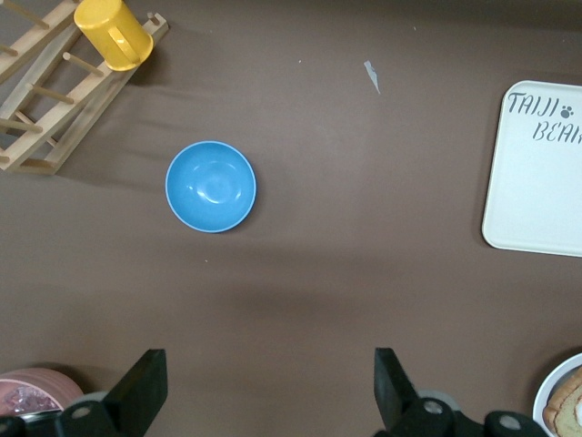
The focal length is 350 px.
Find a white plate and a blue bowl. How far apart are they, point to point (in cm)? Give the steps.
White plate: at (534, 196), depth ≈ 56.4 cm
Blue bowl: at (211, 182), depth ≈ 55.3 cm
Difference in the image plane ≈ 51.8 cm
Depth difference = 56.4 - 55.3 = 1.1 cm
Distance = sqrt(difference in the image plane^2 + depth difference^2) = sqrt(51.8^2 + 1.1^2) = 51.8 cm
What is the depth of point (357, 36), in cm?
54.4
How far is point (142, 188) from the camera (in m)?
0.57
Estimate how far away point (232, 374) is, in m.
0.60
